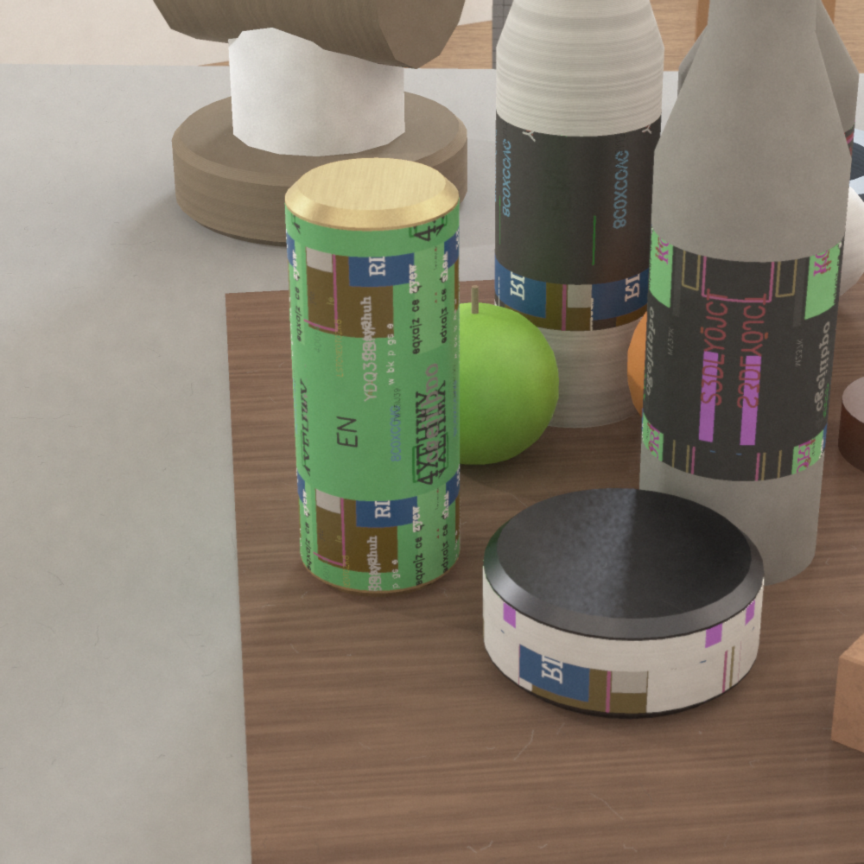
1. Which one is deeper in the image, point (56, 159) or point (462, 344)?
point (56, 159)
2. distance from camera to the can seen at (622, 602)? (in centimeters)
58.5
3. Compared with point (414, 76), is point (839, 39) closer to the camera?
yes
